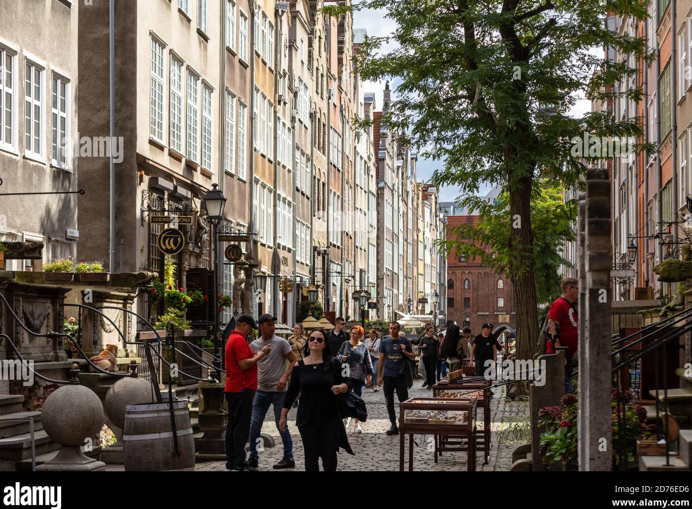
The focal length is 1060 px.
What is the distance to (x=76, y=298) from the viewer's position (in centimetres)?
1697

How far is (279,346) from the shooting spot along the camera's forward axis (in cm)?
1350

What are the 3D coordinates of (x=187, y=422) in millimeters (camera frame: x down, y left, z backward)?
(1698, 1603, -10729)

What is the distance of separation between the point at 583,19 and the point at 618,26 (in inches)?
1083

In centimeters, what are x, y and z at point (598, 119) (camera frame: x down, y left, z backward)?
(-276, -514, -2159)

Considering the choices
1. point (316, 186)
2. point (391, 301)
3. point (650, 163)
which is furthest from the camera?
point (391, 301)

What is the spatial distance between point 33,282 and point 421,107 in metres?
9.76

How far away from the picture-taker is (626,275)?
93.4ft

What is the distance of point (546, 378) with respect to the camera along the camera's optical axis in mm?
11194

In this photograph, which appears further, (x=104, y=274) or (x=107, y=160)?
(x=107, y=160)

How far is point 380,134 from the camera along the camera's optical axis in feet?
249

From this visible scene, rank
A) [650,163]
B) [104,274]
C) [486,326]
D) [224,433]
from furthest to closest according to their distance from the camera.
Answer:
[650,163] > [486,326] > [104,274] > [224,433]

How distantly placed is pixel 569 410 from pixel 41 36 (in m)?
13.7

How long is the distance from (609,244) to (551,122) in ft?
47.2

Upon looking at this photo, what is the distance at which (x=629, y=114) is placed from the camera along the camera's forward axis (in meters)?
41.7

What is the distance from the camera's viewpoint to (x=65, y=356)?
14.3 metres

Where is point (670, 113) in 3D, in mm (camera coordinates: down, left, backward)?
(-4112, -9459, -30882)

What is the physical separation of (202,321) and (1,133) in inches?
307

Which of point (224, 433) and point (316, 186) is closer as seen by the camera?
point (224, 433)

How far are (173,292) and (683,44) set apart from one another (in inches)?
587

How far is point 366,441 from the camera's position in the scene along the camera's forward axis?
1603cm

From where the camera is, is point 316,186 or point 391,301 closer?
point 316,186

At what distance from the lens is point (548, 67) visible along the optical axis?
21416 mm
